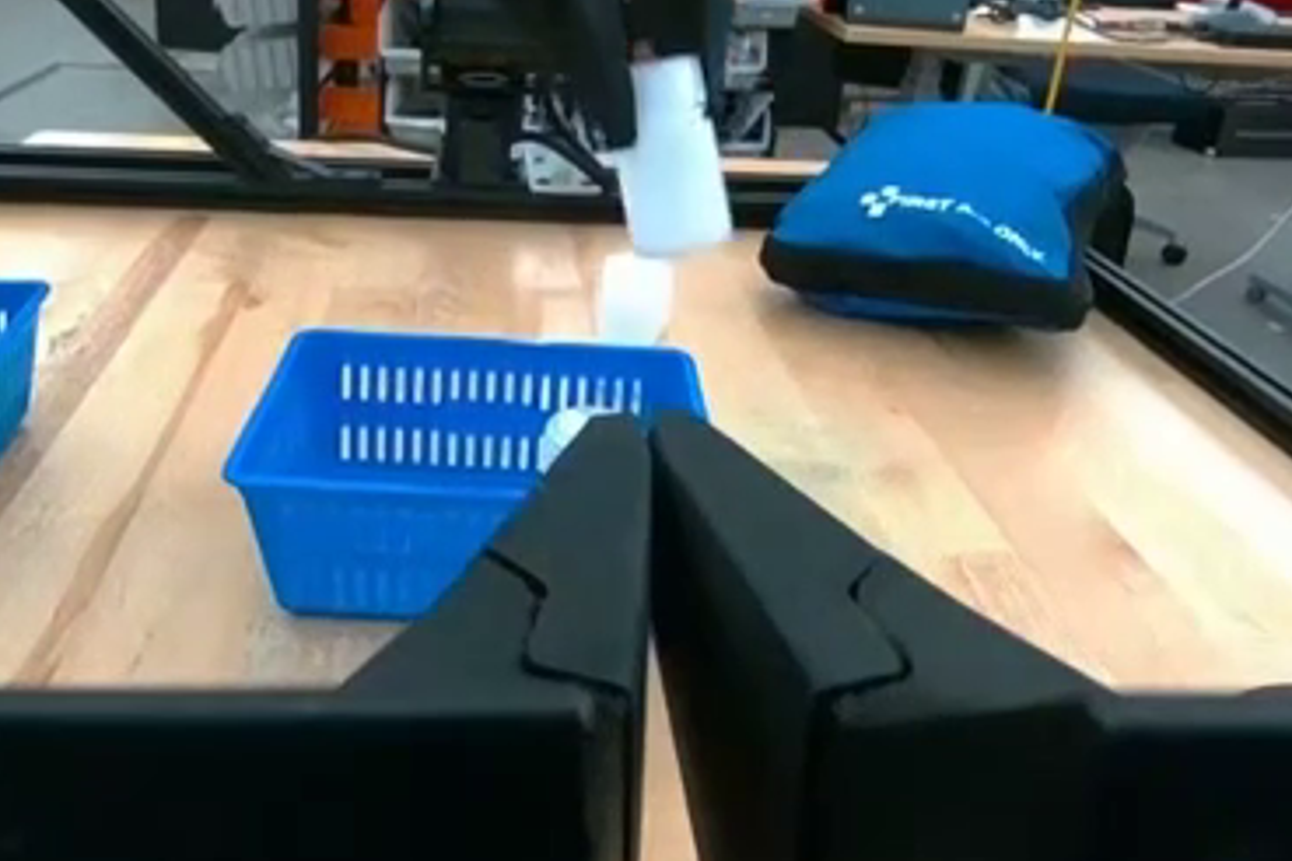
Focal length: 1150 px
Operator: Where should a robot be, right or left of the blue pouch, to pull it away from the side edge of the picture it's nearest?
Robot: Left.
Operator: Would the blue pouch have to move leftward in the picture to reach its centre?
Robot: Yes.
